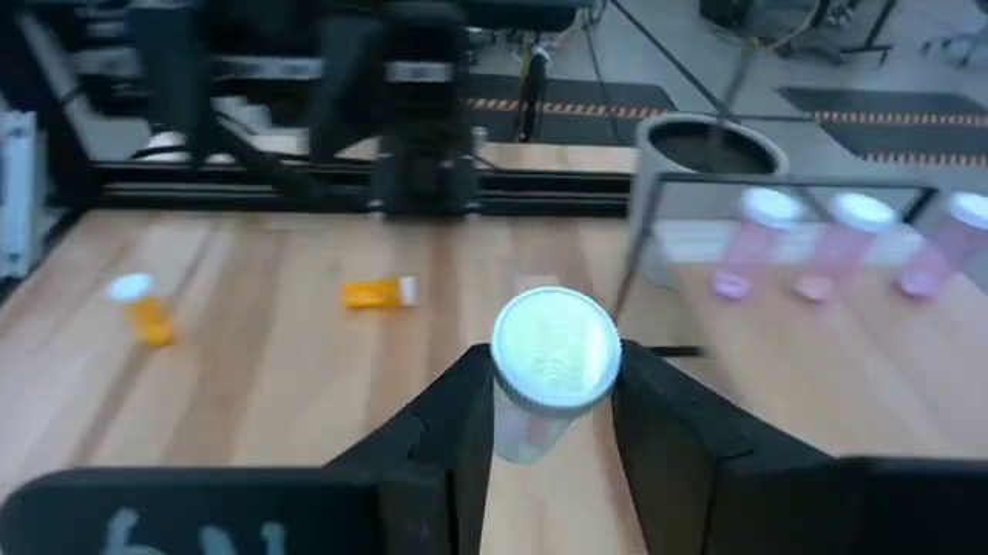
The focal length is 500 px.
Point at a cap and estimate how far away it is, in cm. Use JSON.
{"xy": [558, 339], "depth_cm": 9.3}
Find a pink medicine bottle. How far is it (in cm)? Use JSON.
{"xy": [769, 208], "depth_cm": 25.1}
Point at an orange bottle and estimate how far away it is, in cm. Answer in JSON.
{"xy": [131, 287], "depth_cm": 37.2}
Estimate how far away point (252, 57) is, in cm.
24.1
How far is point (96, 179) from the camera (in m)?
0.521
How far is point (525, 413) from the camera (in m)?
0.097
